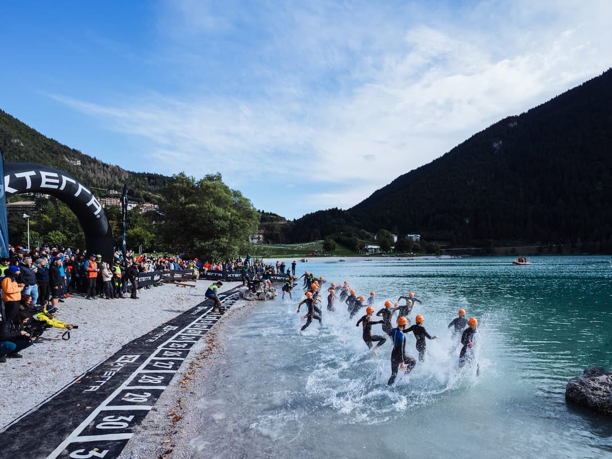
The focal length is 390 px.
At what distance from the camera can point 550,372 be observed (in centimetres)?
1413

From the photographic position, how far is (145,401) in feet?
30.8

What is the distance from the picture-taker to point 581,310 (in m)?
30.2

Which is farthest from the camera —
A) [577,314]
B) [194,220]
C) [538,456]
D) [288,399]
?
[194,220]

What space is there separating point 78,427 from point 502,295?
41.3 metres

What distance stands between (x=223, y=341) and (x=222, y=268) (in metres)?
33.2

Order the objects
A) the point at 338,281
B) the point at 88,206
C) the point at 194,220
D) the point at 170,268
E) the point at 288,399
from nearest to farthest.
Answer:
the point at 288,399 < the point at 88,206 < the point at 170,268 < the point at 194,220 < the point at 338,281

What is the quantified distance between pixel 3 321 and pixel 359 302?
15.6 metres

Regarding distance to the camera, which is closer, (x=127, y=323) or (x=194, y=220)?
(x=127, y=323)

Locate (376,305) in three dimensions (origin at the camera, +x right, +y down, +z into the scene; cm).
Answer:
(551, 595, 3048)

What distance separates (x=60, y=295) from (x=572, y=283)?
6008 centimetres

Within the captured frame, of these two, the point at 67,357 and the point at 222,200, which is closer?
the point at 67,357

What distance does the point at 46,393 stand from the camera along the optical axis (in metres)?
9.35

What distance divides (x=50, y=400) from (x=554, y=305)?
36.0 meters

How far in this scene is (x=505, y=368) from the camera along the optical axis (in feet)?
47.9

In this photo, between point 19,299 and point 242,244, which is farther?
point 242,244

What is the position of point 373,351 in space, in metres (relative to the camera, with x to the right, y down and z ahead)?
(2.60, 4.76, 15.13)

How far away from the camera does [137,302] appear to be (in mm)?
23856

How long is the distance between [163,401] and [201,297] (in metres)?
20.7

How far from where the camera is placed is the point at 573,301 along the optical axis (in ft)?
116

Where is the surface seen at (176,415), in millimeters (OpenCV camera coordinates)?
(-3010, 4326, 8970)

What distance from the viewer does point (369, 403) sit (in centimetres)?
1063

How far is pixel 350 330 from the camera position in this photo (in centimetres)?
2087
